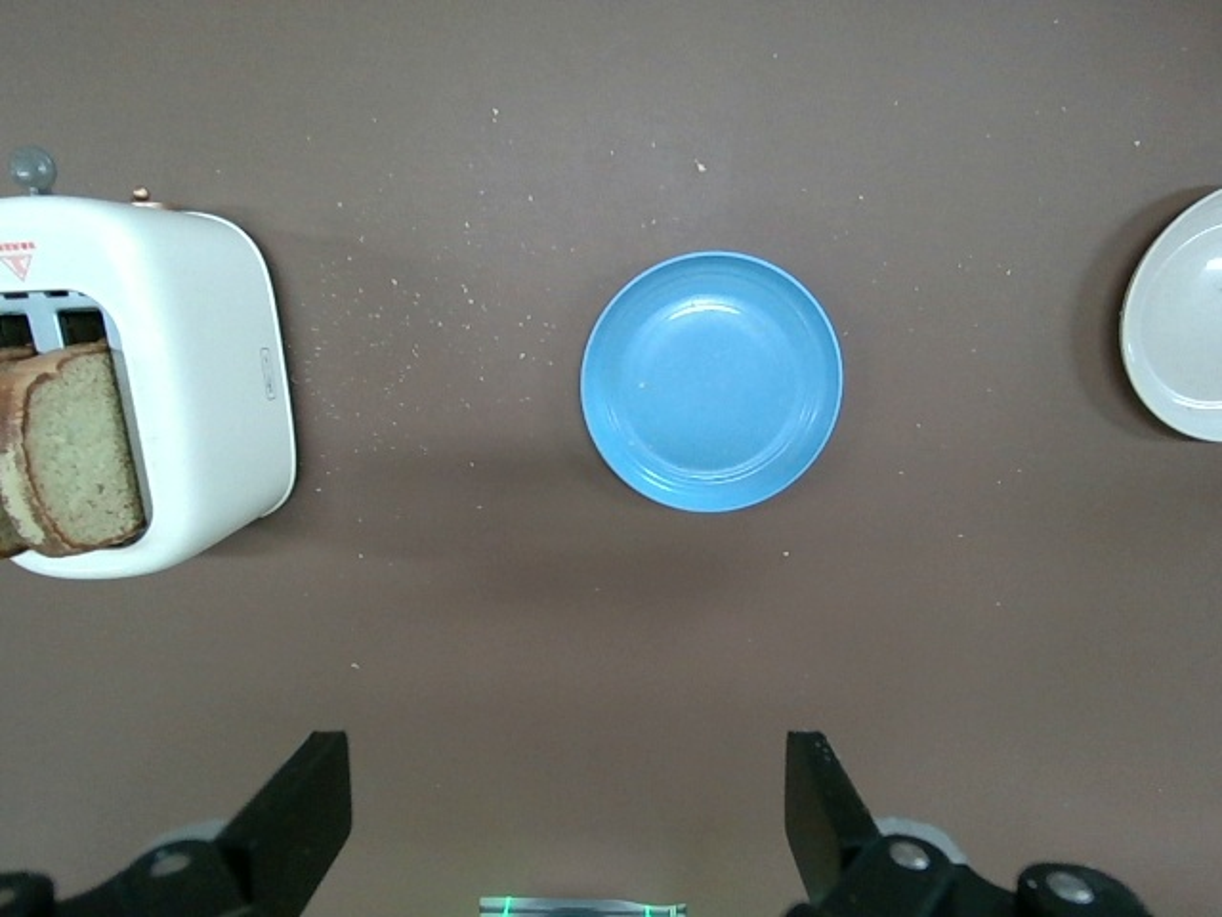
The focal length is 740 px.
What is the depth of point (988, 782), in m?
0.673
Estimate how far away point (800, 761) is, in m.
0.140
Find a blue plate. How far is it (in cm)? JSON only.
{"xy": [711, 379], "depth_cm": 57.7}
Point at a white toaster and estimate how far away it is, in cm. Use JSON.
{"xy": [201, 383], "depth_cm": 44.8}
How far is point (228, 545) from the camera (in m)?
0.610
